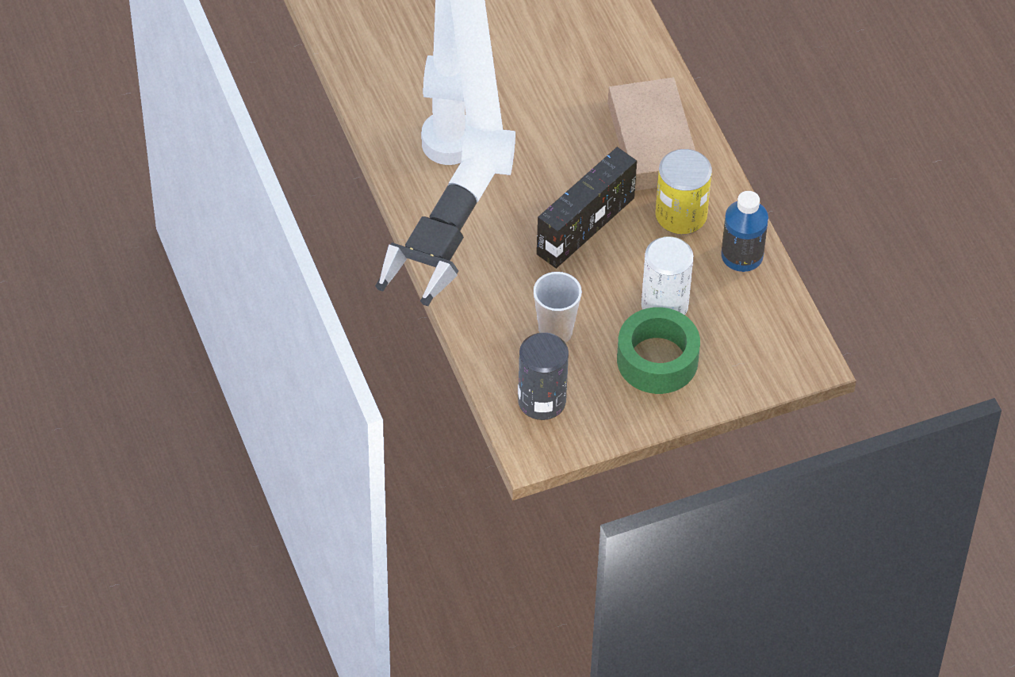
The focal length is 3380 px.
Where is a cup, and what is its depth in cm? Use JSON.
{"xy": [557, 304], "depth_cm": 468.8}
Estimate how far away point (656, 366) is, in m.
4.612
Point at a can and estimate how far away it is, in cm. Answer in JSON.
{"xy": [667, 274], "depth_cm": 461.5}
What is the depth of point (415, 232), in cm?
446.1
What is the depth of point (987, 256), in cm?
562.7
